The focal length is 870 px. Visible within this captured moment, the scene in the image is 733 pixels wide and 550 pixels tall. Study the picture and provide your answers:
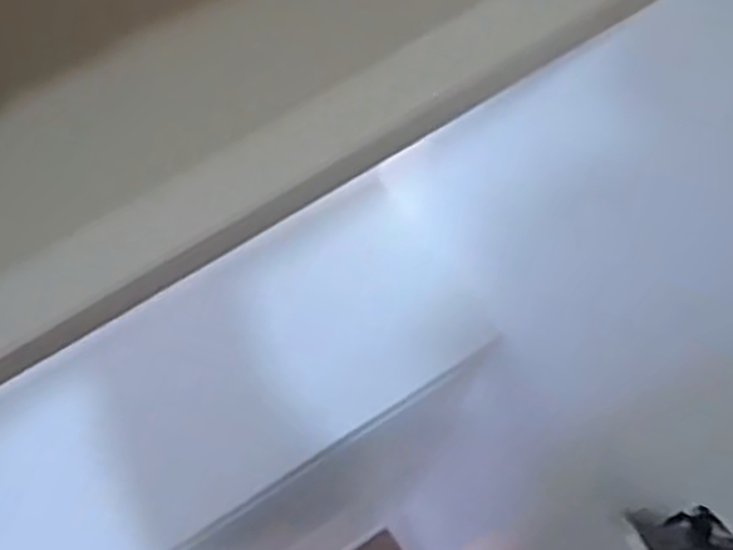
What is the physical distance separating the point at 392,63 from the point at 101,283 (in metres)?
0.14

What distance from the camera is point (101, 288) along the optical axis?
292 millimetres

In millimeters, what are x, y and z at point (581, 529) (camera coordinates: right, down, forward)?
(202, 239, 819)

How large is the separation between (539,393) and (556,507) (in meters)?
0.16

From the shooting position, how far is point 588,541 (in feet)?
2.69

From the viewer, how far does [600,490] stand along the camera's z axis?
74.9 centimetres

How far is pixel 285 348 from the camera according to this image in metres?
0.73

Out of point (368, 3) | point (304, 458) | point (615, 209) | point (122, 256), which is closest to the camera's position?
point (122, 256)

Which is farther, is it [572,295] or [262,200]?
[572,295]

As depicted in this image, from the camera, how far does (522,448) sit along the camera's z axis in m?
0.82

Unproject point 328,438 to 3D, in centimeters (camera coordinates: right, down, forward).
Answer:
(-3.2, 13.5, 70.8)

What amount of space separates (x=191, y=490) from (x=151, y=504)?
34mm

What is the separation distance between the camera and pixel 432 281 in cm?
71.3

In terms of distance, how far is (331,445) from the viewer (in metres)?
0.71

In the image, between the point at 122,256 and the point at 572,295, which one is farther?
the point at 572,295

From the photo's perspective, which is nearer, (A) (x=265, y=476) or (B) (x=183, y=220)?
(B) (x=183, y=220)

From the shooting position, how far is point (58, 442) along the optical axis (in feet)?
2.29

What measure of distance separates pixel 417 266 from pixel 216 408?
202 mm

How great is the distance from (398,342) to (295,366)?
0.289 feet

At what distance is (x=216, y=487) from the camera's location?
69.0cm

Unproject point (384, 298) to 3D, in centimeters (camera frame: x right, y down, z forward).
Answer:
(1.4, 2.0, 72.1)

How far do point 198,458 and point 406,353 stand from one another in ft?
0.62

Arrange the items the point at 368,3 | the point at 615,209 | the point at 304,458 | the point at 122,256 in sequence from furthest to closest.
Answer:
the point at 304,458
the point at 615,209
the point at 368,3
the point at 122,256
